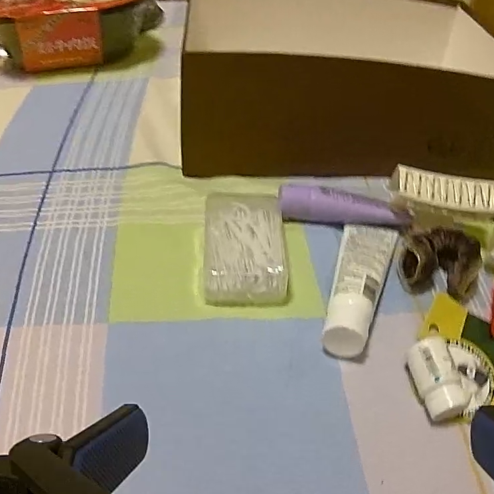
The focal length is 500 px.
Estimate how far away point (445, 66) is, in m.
0.607
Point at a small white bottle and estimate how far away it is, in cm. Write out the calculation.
Pixel: (433, 370)
Edges: (419, 340), (454, 417)
Span in pixels = √((454 - 419)² + (417 - 340)²) = 85 px
True span ≈ 5.2 cm
Distance = focal length · true span / span in pixels = 500 · 5.2 / 85 = 30.6 cm
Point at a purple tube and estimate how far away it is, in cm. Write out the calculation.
Pixel: (304, 202)
Edges: (279, 200), (401, 211)
Span in pixels = √((401 - 279)² + (211 - 200)²) = 122 px
True span ≈ 9.8 cm
Distance = focal length · true span / span in pixels = 500 · 9.8 / 122 = 40.2 cm
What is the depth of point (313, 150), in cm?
41.3
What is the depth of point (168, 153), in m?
0.428
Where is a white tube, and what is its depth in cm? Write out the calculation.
Pixel: (366, 247)
Edges: (332, 286), (379, 296)
Span in pixels = √((379 - 332)² + (296 - 286)²) = 48 px
True span ≈ 3.2 cm
Distance = focal length · true span / span in pixels = 500 · 3.2 / 48 = 33.3 cm
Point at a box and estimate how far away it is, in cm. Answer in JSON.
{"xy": [300, 76], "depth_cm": 35.4}
